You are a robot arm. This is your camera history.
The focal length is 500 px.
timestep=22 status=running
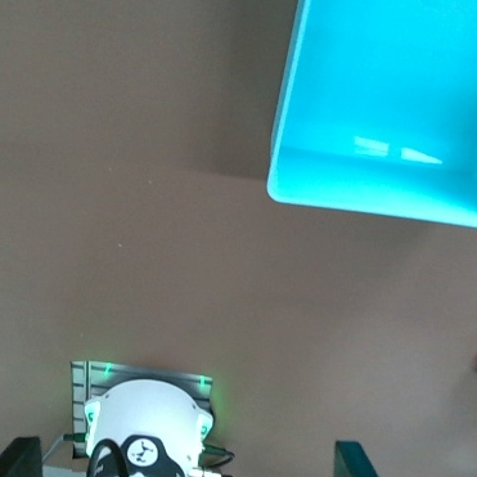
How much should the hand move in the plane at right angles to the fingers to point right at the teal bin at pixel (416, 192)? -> Right by 19.2 centimeters and up by 9.8 centimeters.
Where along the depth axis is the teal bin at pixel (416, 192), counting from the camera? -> Roughly 46.5 centimeters.
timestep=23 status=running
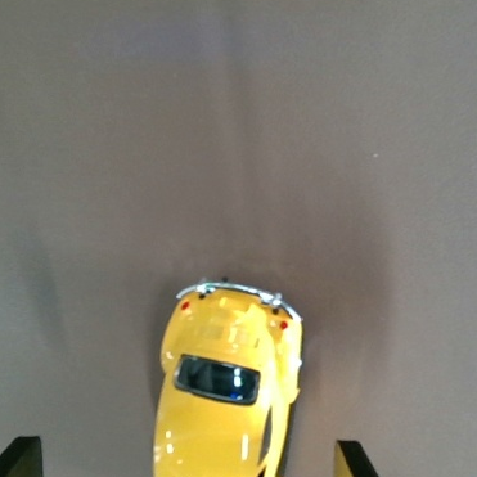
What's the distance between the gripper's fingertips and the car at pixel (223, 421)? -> Roughly 2.2 centimeters.
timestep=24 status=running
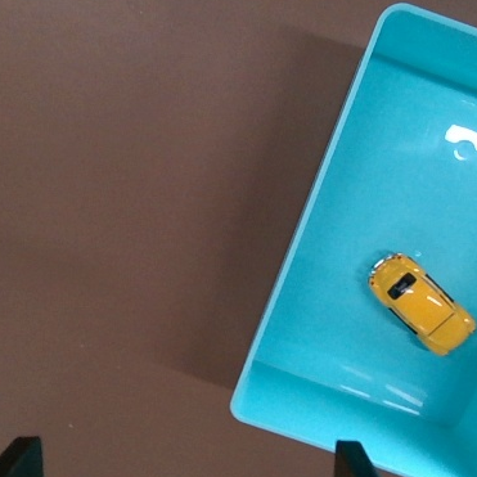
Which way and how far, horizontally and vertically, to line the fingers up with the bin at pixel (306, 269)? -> Right by 9.0 centimeters and up by 2.6 centimeters.
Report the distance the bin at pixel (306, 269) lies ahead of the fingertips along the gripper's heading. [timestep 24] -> Roughly 30.8 centimeters.
